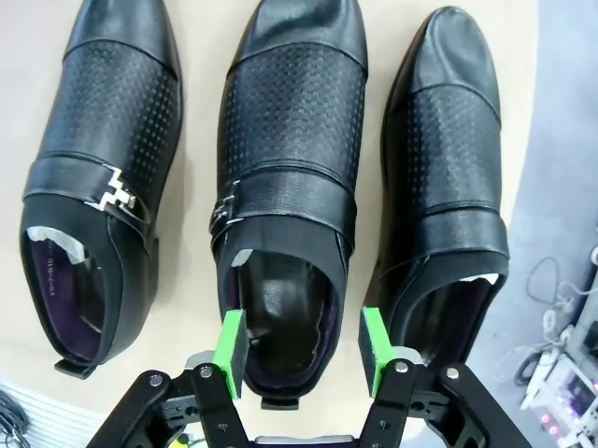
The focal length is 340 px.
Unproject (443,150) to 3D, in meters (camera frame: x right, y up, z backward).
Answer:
(0.084, 0.046, -0.181)

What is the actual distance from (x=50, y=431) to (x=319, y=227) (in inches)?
21.28

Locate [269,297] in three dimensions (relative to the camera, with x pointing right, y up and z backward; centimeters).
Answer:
(-1.9, -4.3, -21.9)

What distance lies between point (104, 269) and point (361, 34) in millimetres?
201

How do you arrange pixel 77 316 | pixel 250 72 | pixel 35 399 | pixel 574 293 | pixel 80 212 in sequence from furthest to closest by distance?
pixel 574 293
pixel 35 399
pixel 77 316
pixel 250 72
pixel 80 212

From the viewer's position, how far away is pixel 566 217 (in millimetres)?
1234

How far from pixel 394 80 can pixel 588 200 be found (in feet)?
5.485

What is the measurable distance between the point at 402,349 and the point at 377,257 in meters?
0.157

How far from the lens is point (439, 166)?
7.12 inches

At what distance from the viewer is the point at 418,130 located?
0.624 feet

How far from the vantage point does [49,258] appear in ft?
0.601

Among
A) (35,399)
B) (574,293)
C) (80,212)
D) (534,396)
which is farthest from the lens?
(534,396)

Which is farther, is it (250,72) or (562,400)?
(562,400)

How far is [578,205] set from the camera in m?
1.221

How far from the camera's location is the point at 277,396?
18.2 centimetres

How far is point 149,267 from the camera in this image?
0.215 meters

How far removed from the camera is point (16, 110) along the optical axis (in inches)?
7.94

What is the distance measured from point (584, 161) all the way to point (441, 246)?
163.1 cm

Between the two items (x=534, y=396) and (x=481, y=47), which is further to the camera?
(x=534, y=396)

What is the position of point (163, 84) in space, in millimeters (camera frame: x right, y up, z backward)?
(-83, 90, -184)

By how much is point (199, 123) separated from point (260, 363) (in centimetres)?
16.8

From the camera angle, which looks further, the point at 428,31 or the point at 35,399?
the point at 35,399

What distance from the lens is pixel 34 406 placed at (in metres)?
0.328
